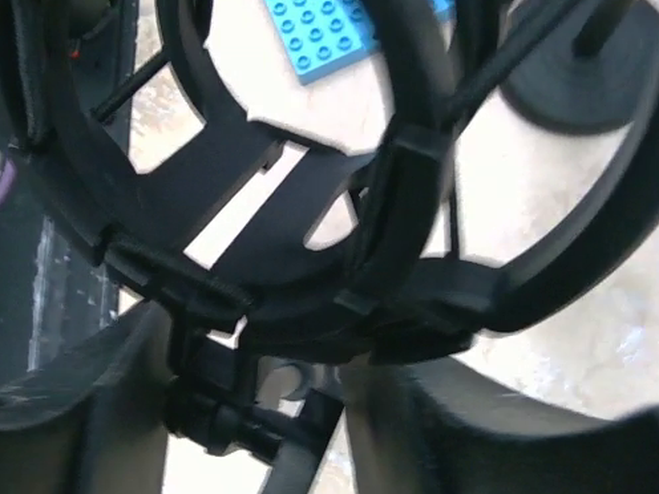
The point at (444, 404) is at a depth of 75 mm.
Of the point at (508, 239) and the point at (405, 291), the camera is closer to the point at (405, 291).
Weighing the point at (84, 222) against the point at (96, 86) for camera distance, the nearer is the point at (84, 222).
